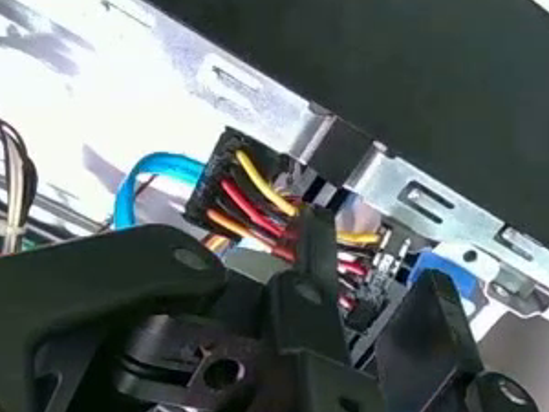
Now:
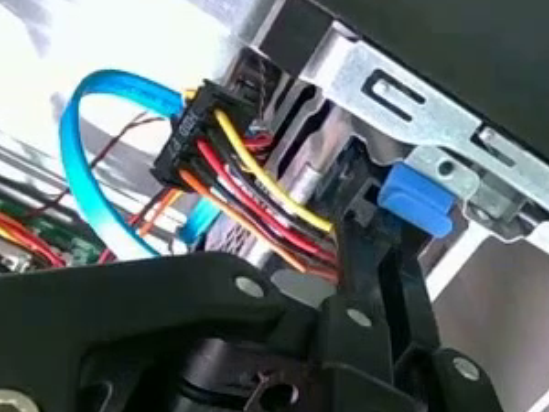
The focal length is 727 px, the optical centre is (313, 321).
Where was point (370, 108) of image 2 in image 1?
[405, 213]
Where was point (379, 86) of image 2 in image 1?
[414, 195]
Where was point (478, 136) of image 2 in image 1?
[501, 235]
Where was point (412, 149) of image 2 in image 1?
[441, 243]
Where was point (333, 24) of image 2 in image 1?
[374, 144]
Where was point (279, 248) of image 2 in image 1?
hidden
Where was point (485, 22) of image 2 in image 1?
[510, 144]
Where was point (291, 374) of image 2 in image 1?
moved
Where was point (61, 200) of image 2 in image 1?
hidden
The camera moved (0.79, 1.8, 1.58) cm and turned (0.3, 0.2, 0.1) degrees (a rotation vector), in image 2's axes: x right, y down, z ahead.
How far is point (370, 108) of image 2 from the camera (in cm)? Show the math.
In image 1: (405, 213)
Lens distortion: small
Corrected for the turn = (405, 213) rotated by (-0.3, -0.2, -0.1) degrees = (402, 217)
Disparity in y = 217 - 108 = 109 px
Pixels from centre = 217 - 321 = -104 px
Depth = (focal length * move down - pixels from centre * move ahead) / disparity = (727 * 1.8 - (-104) * 1.58) / 109 = (1308.6 - (-164.32)) / 109 = 1472.92 / 109 = 13.5 cm
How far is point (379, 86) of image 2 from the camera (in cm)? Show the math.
In image 1: (414, 195)
Lens distortion: small
Corrected for the turn = (414, 195) rotated by (-0.3, -0.2, -0.1) degrees = (411, 199)
Disparity in y = 199 - 86 = 113 px
Pixels from centre = 199 - 321 = -122 px
Depth = (focal length * move down - pixels from centre * move ahead) / disparity = (727 * 1.8 - (-122) * 1.58) / 113 = (1308.6 - (-192.76)) / 113 = 1501.36 / 113 = 13.3 cm
